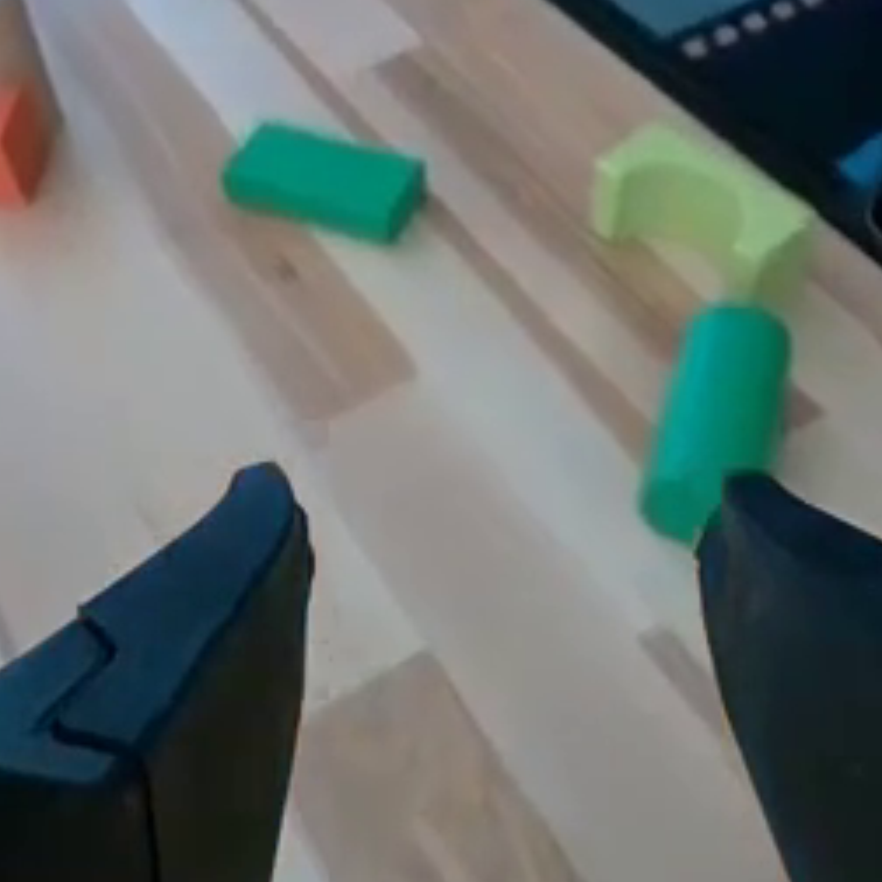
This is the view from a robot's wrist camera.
The longest measurement of the green block @ [334, 183] is around 6 cm.
